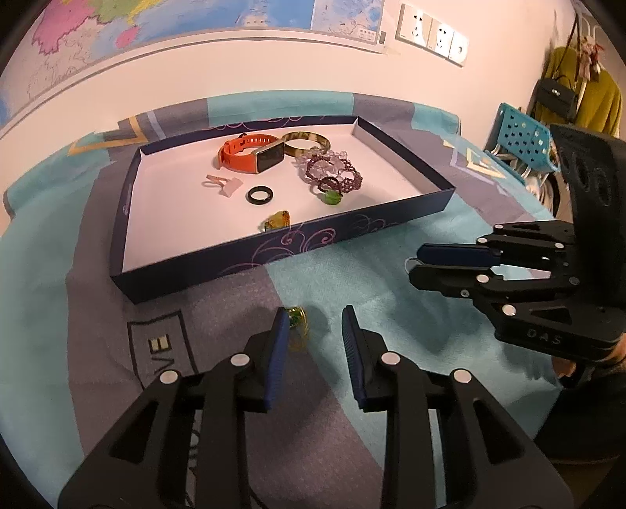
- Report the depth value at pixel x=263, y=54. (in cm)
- about 26.6 centimetres
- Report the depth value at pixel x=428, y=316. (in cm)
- about 15.0 centimetres
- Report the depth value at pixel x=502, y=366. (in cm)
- about 12.6 centimetres
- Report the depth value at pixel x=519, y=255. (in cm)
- about 12.2 centimetres
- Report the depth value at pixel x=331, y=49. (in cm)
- about 29.6 centimetres
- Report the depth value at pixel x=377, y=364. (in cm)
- about 7.6 centimetres
